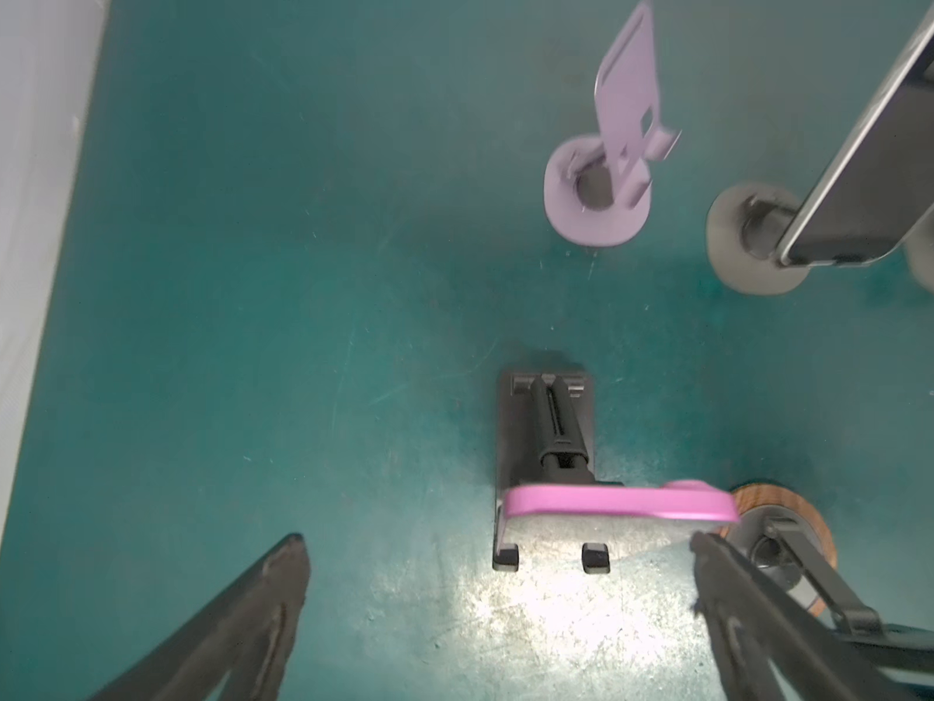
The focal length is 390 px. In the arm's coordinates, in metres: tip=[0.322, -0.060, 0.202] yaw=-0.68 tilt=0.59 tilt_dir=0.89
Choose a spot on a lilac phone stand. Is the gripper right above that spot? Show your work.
Lilac phone stand: pixel (588, 176)
Where the gripper would land: (494, 450)
Error right in the picture: about 0.073 m
Error up in the picture: about 0.189 m
Picture right, in the arm's axes = (cos(yaw), sin(yaw)) = (cos(-0.68), sin(-0.68)) = (0.778, -0.629)
Picture up, in the arm's axes = (-sin(yaw), cos(yaw)) = (0.629, 0.778)
Move = error right * picture right + error up * picture up = 0.073 * (0.778, -0.629) + 0.189 * (0.629, 0.778) = (0.176, 0.101) m
Target = tip + move = (0.322, -0.060) + (0.176, 0.101) = (0.498, 0.041) m
Length of the move = sqrt(0.176^2 + 0.101^2) = 0.203 m
Lined up (within 0.02 m)? 0.203 >= 0.02, so no
